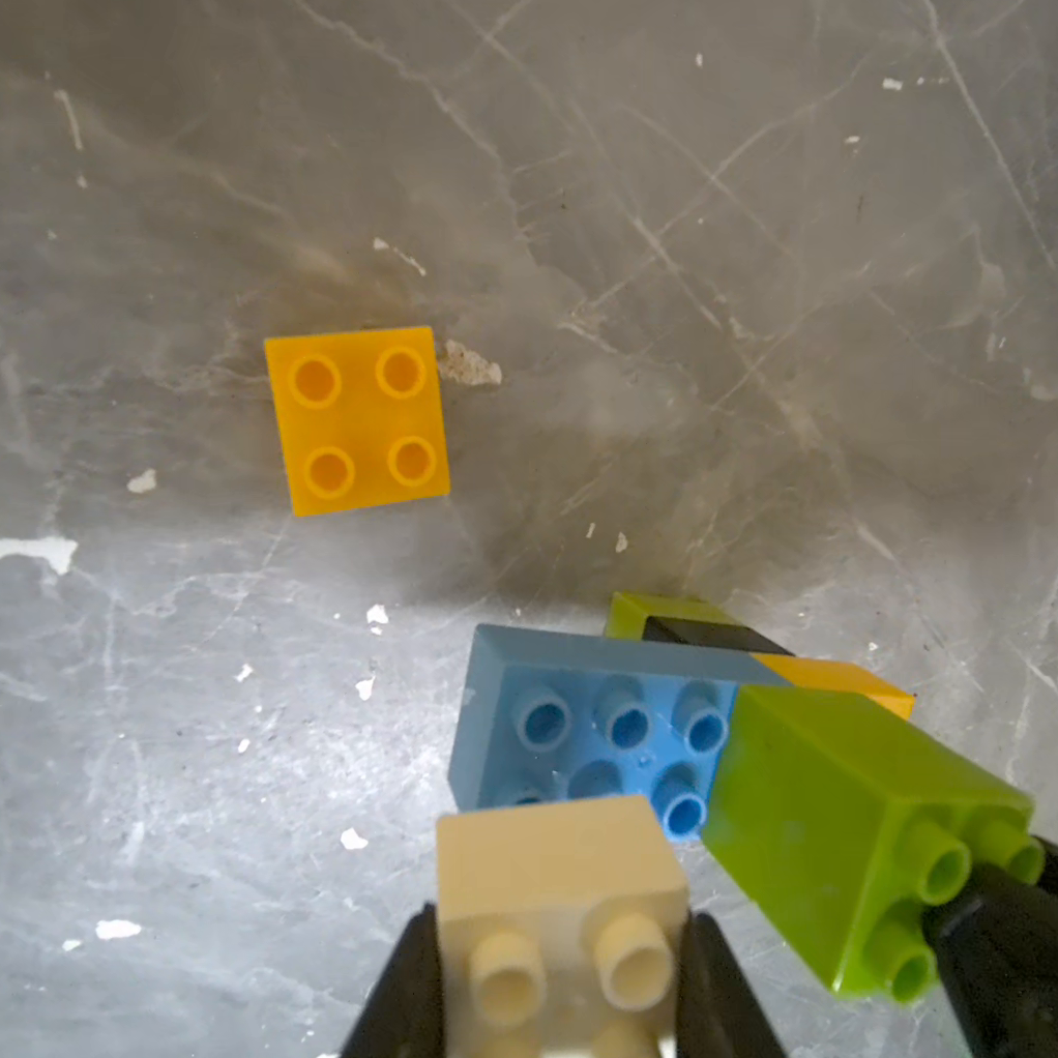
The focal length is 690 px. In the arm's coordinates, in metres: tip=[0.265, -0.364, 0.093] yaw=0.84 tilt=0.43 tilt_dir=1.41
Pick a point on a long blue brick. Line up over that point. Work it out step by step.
Long blue brick: at (586, 716)
Spot straight below the gripper: (547, 958)
Error right in the image: about 0.018 m
Error up in the image: about 0.019 m
Image right, in the arm's axes = (cos(yaw), sin(yaw)) = (cos(0.84), sin(0.84)) = (0.667, 0.745)
Image up, in the arm's axes = (-sin(yaw), cos(yaw)) = (-0.745, 0.667)
Move = error right * image right + error up * image up = 0.018 * (0.667, 0.745) + 0.019 * (-0.745, 0.667) = (-0.002, 0.026) m
New position = tip + move = (0.265, -0.364) + (-0.002, 0.026) = (0.263, -0.338) m
Distance to move = sqrt((-0.002)^2 + 0.026^2) = 0.026 m
Lined up to begin with (within 0.02 m)? 0.026 >= 0.02, so no
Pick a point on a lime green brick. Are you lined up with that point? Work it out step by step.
Lime green brick: at (855, 820)
Spot straight below the gripper: (547, 958)
Error right in the image: about 0.046 m
Error up in the image: about 0.013 m
Image right, in the arm's axes = (cos(yaw), sin(yaw)) = (cos(0.84), sin(0.84)) = (0.667, 0.745)
Image up, in the arm's axes = (-sin(yaw), cos(yaw)) = (-0.745, 0.667)
Move = error right * image right + error up * image up = 0.046 * (0.667, 0.745) + 0.013 * (-0.745, 0.667) = (0.021, 0.043) m
New position = tip + move = (0.265, -0.364) + (0.021, 0.043) = (0.286, -0.321) m
Distance to move = sqrt(0.021^2 + 0.043^2) = 0.048 m
Lined up (within 0.02 m)? 0.048 >= 0.02, so no
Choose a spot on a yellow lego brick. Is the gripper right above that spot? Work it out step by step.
Yellow lego brick: at (358, 406)
Spot straight below the gripper: (547, 958)
Error right in the image: about -0.013 m
Error up in the image: about 0.068 m
Image right, in the arm's axes = (cos(yaw), sin(yaw)) = (cos(0.84), sin(0.84)) = (0.667, 0.745)
Image up, in the arm's axes = (-sin(yaw), cos(yaw)) = (-0.745, 0.667)
Move = error right * image right + error up * image up = -0.013 * (0.667, 0.745) + 0.068 * (-0.745, 0.667) = (-0.059, 0.036) m
New position = tip + move = (0.265, -0.364) + (-0.059, 0.036) = (0.206, -0.328) m
Distance to move = sqrt((-0.059)^2 + 0.036^2) = 0.069 m
Lined up (within 0.02 m)? 0.069 >= 0.02, so no
